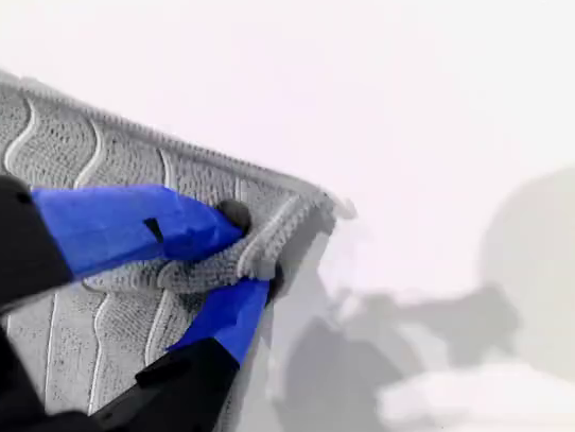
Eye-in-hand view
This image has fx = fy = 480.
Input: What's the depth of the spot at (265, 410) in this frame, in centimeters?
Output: 16.4 centimeters.
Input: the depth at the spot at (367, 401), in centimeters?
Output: 14.6 centimeters.
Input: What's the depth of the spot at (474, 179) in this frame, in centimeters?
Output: 11.7 centimeters.
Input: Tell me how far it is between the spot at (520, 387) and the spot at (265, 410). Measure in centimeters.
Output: 8.2 centimeters.
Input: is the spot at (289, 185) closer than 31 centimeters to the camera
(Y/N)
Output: Y.
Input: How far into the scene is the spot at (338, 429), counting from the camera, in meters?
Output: 0.153 meters.
